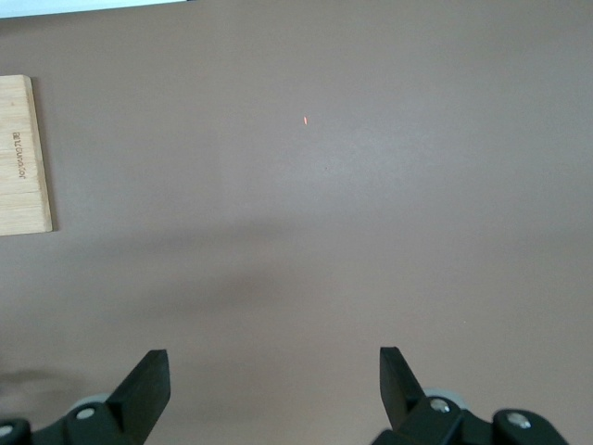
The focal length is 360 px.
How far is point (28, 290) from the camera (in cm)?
57.6
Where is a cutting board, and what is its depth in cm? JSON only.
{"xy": [23, 189], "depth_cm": 54.5}
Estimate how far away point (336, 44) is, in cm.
54.2
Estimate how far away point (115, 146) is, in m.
0.56
